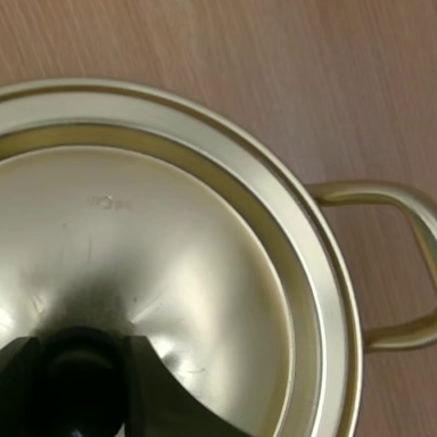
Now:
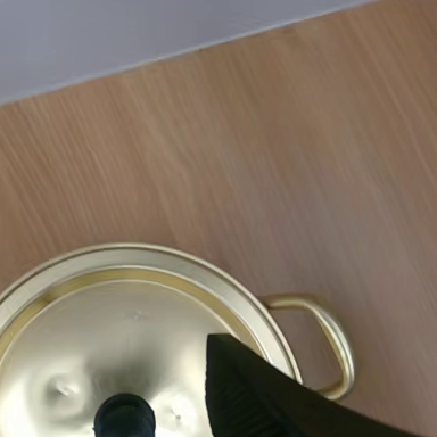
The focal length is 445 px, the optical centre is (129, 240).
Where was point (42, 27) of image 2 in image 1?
out of view
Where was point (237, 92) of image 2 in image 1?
out of view
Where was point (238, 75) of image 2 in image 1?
out of view
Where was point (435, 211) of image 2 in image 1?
out of view
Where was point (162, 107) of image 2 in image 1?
out of view
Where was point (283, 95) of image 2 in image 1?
out of view
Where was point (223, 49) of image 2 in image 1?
out of view
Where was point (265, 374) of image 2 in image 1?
on the gripper
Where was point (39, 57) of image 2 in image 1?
out of view
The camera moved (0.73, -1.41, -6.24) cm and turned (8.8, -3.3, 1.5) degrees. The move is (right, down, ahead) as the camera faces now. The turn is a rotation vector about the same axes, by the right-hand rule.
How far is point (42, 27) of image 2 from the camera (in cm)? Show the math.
Same point in image 1: out of view, so can't triangulate
Depth by eye ≈ 25.9 cm
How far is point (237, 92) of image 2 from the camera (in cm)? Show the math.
Same point in image 1: out of view, so can't triangulate
Depth by eye ≈ 28.8 cm
